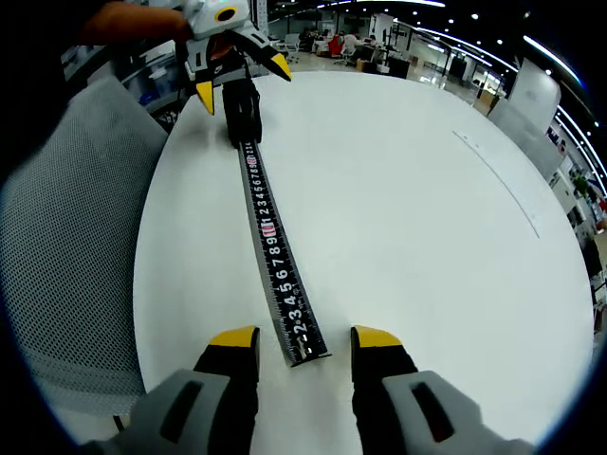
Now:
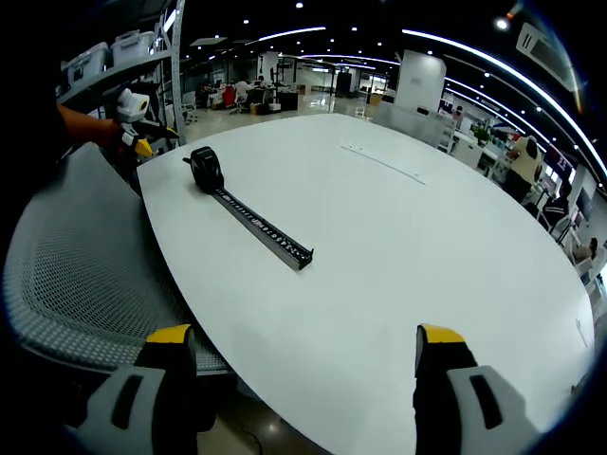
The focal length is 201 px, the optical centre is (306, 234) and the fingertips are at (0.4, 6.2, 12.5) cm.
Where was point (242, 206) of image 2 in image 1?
[261, 174]
